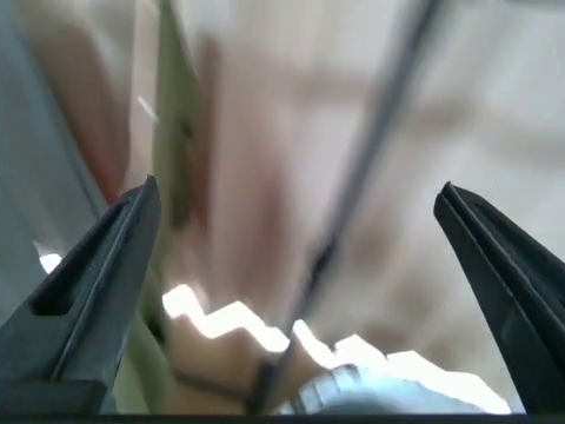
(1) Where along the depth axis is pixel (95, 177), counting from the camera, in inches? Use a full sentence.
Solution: Relative to the camera, pixel (95, 177) sits at a depth of 30.6 in.
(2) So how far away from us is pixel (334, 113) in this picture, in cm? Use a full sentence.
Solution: Relative to the camera, pixel (334, 113) sits at a depth of 60.3 cm.
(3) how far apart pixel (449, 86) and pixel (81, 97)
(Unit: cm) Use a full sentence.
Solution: Pixel (449, 86) and pixel (81, 97) are 57.4 cm apart.
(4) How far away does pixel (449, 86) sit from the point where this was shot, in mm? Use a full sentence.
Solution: The camera is separated from pixel (449, 86) by 565 mm.
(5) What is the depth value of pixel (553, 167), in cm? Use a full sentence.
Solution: The camera sees pixel (553, 167) at a depth of 66.9 cm.
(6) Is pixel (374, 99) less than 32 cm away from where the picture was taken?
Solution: no
